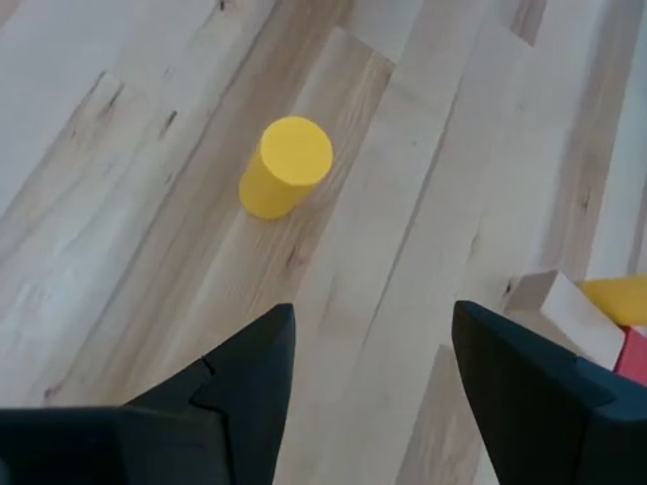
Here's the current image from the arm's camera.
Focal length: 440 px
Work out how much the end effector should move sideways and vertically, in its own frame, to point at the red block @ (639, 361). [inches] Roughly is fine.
right 7 inches, down 4 inches
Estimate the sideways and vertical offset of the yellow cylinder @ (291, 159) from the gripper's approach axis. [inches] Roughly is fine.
1 inch left / 1 inch up
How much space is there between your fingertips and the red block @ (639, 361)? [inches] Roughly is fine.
9 inches
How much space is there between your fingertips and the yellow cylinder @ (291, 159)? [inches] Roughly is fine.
3 inches
